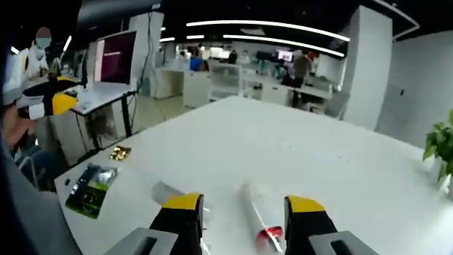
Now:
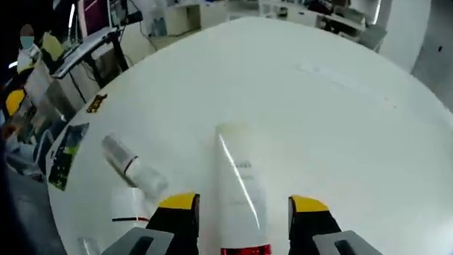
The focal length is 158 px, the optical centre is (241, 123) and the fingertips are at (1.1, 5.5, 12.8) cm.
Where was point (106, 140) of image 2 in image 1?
[160, 186]
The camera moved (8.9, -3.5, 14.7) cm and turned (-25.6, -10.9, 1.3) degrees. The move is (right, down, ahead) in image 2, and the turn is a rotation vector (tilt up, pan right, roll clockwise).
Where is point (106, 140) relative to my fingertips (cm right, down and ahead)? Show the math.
Match in image 1: (160, 186)
Lens distortion: too large to triangulate
Estimated depth ≈ 15.9 cm
Right of the camera ≈ -18.8 cm
Down from the camera ≈ 2.3 cm
Offset = (right, down, depth) − fingertips = (-18.8, 2.3, 15.9) − (1.1, 5.5, 12.8) = (-19.9, -3.2, 3.1) cm
If I closed now, would that point be between the fingertips? no
